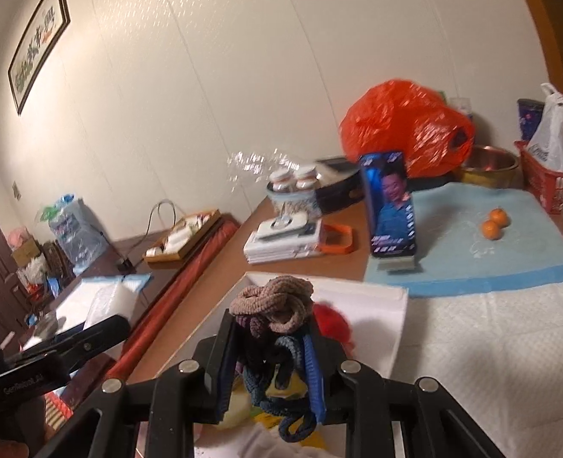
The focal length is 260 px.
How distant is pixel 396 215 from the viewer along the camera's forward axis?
1.210 ft

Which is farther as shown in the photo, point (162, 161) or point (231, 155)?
point (162, 161)

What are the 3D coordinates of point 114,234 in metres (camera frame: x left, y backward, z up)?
(1.022, -1.381, -0.020)

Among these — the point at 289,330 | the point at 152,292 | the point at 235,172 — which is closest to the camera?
the point at 289,330

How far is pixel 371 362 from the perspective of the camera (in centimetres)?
25.2

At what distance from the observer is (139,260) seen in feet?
3.03

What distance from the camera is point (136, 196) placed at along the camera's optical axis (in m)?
1.15

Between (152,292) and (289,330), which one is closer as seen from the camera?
(289,330)

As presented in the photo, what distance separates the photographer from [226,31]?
0.65 metres

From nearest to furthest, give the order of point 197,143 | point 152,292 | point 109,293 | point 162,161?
point 109,293
point 152,292
point 197,143
point 162,161

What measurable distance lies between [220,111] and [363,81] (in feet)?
1.55

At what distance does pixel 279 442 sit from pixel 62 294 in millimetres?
1329

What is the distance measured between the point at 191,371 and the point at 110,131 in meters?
1.30

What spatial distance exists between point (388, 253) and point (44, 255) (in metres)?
3.04

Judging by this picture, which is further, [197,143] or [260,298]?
[197,143]

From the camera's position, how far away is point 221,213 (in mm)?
1044

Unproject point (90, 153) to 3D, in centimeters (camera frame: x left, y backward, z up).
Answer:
(100.2, -108.8, 42.8)

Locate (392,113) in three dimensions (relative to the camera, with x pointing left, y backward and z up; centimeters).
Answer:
(-22.8, -46.6, 23.7)

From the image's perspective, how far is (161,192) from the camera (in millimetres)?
1085

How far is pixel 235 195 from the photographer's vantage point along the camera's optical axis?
979mm

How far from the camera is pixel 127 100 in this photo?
0.87m

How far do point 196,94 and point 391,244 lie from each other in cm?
79.4

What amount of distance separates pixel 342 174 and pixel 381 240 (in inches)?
12.02
